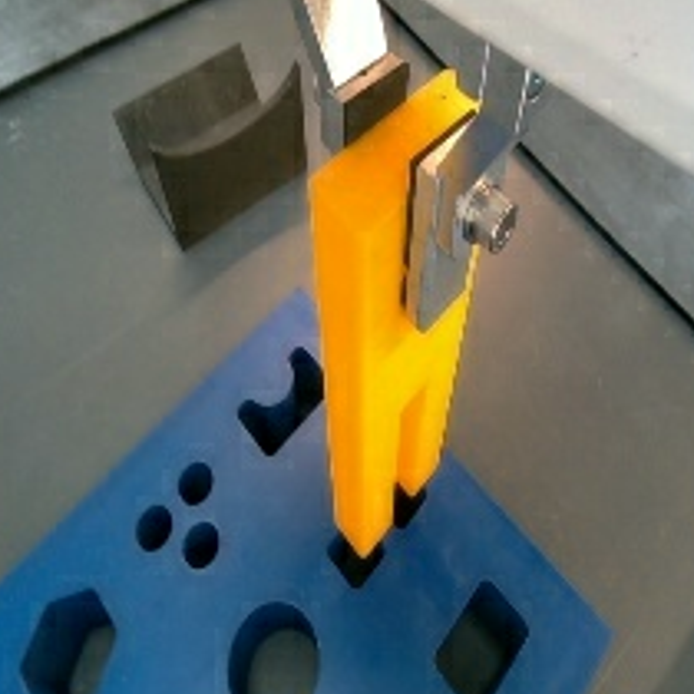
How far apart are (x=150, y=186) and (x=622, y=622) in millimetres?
417

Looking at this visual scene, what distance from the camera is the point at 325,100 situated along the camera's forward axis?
0.126m

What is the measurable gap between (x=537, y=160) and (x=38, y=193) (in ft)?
1.402

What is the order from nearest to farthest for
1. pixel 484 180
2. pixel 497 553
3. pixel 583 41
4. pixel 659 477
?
pixel 583 41 < pixel 484 180 < pixel 497 553 < pixel 659 477

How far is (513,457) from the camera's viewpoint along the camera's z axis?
335 mm

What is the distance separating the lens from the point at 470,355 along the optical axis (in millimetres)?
369

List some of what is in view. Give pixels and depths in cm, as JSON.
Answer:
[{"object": "bar", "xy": [375, 338], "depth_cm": 14.0}, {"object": "board", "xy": [236, 576], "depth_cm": 25.6}]

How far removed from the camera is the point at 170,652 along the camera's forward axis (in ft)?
0.794

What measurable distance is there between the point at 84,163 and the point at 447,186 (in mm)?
439

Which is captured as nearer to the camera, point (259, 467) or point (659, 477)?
point (259, 467)

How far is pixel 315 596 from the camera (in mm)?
252

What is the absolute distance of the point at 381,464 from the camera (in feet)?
0.613

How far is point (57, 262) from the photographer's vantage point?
1.343 feet

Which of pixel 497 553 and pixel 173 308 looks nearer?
pixel 497 553

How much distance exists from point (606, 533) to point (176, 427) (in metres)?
0.262

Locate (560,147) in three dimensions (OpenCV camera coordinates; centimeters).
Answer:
(18.0, -12.7, 43.2)

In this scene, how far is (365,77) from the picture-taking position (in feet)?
0.416

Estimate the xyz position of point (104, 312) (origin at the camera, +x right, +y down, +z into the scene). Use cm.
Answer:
(-18.0, -1.9, 38.9)
